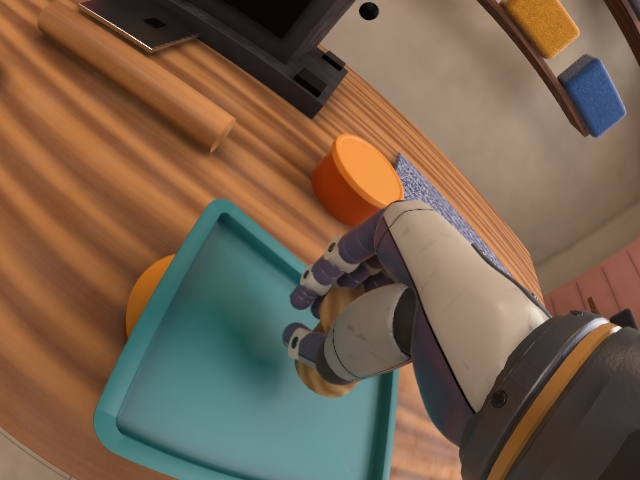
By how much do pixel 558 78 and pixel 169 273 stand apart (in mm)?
1997

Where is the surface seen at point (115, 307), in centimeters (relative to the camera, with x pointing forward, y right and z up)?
(18.5, -14.0, -4.6)

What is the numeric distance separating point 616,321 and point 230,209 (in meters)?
2.245

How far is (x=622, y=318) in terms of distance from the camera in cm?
128.7

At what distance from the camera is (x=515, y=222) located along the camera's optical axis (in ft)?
8.351

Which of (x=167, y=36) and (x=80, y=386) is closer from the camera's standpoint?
(x=80, y=386)

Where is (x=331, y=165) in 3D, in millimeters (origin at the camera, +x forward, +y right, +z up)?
(363, 13, 86)

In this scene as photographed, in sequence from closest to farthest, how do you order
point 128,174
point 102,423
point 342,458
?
point 102,423 → point 342,458 → point 128,174

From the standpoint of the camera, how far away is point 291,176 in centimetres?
37.7

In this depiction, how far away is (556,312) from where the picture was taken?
6.714 feet

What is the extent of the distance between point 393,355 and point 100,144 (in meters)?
0.290

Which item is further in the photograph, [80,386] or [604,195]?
[604,195]

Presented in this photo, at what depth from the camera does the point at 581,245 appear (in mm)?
2387

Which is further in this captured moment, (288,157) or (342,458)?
(288,157)

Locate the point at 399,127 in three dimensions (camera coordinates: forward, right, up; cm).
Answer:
(75.1, 19.9, 28.2)

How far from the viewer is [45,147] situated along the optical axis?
7.67 inches

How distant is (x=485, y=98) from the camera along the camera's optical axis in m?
1.937

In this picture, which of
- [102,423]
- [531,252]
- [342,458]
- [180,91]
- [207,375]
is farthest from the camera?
[531,252]

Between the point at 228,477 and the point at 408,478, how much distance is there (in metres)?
0.208

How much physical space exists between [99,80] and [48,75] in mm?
63

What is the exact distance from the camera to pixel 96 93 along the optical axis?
25.3cm

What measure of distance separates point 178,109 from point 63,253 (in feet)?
0.570

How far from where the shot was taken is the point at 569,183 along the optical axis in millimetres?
2134
